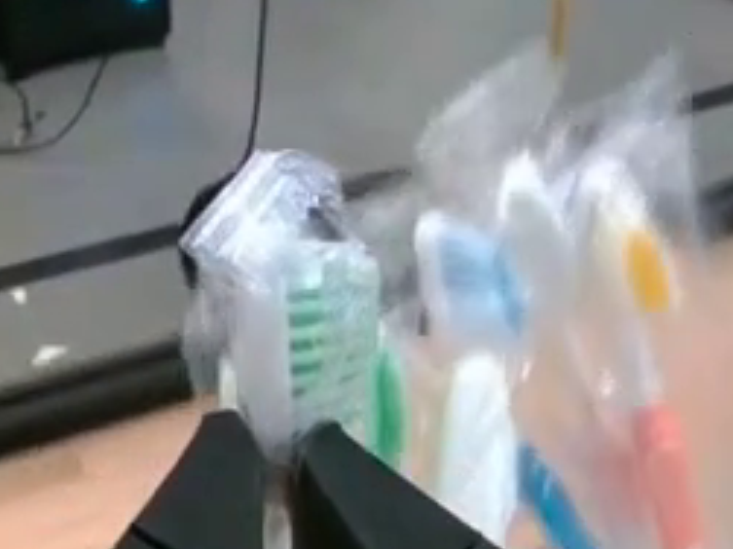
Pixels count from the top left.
(1) Can you tell how far the wrapped green toothbrush at [302, 322] is from the camera (centimetres)?
Solution: 10.3
(2) Can you tell how far point [159, 127] is from the camera (centimetres)?
Solution: 213.0
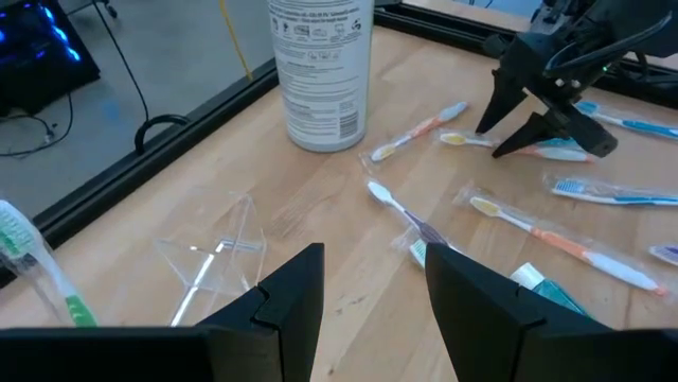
(3) Can you tell how far point [96, 125] is from the camera (centimetres)?
Solution: 182.6
(4) Can you tell how far point [57, 253] is from the camera (centimetres)?
Solution: 34.7
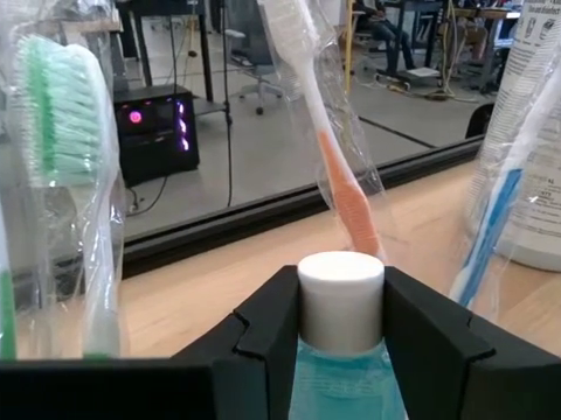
(5) Can you tell how far the small teal tube at [338, 362] is from the camera (centimetres)?
Solution: 9.6
(6) Can you tell how far the white cap at [338, 286] is from the camera (centimetres)?
Solution: 9.1
